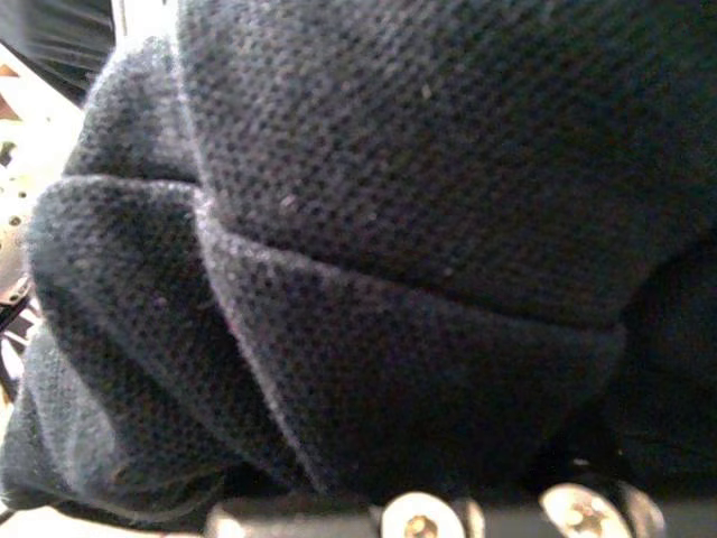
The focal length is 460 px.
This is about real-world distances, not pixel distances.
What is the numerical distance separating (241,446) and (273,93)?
1.80 inches

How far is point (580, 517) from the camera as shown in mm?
62

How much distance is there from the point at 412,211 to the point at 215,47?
31mm

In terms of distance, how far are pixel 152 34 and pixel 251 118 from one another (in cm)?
1.8

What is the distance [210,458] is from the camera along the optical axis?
0.064m

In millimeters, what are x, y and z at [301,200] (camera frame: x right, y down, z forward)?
(-7, -8, 56)

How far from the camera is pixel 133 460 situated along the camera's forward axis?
0.062 metres

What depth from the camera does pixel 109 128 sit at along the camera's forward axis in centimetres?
5.8

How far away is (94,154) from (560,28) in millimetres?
59

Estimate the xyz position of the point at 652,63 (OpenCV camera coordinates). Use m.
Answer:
(0.035, -0.024, 0.054)

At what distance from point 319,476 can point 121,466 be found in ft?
0.092

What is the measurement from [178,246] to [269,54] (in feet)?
0.085

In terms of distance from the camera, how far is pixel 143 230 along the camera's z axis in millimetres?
57

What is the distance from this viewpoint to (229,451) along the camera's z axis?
63 mm

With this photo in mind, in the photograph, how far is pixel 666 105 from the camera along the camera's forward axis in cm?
5.6

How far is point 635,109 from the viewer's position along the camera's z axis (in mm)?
56

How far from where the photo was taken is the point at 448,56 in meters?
0.053

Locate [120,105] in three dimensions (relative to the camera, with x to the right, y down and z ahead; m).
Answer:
(-0.031, -0.020, 0.058)
